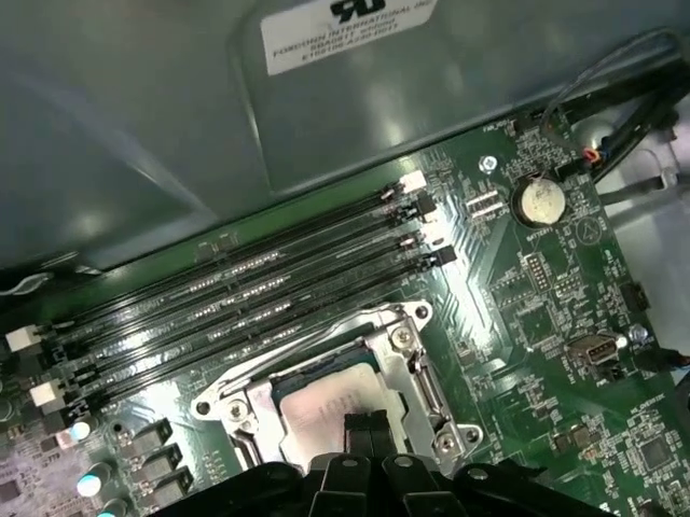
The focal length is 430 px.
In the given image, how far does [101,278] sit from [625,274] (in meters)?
0.220

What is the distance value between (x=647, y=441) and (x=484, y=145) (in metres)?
0.149

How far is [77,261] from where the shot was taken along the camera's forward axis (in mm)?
150

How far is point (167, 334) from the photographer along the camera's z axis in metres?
0.163

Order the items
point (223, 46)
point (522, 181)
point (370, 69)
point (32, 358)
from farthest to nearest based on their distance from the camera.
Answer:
point (522, 181)
point (32, 358)
point (370, 69)
point (223, 46)

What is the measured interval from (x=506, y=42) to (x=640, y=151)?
156 millimetres

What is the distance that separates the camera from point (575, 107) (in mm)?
206

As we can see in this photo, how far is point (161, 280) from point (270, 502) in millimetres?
99

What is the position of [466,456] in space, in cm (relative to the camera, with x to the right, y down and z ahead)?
(5.1, 8.0, 17.6)

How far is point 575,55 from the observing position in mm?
139

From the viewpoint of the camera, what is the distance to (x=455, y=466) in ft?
0.561

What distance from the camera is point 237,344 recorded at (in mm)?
167

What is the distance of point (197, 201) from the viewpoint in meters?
0.133

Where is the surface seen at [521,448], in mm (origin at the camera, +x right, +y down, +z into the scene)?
(76, 79, 180)

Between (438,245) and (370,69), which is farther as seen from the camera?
(438,245)

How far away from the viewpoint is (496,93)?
14.6 centimetres

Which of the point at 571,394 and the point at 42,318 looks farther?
the point at 571,394

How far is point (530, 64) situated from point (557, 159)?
0.236 ft

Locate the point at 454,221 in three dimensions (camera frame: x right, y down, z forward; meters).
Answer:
(0.047, -0.018, 0.180)

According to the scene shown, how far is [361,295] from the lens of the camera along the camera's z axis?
0.566 ft

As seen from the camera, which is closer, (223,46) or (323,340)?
(223,46)

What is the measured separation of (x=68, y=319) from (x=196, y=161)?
0.101 meters

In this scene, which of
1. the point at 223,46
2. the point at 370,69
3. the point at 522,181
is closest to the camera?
the point at 223,46
